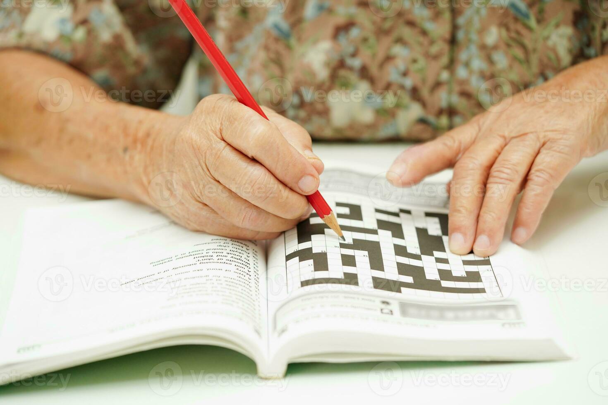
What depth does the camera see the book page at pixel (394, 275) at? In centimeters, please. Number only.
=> 38.2
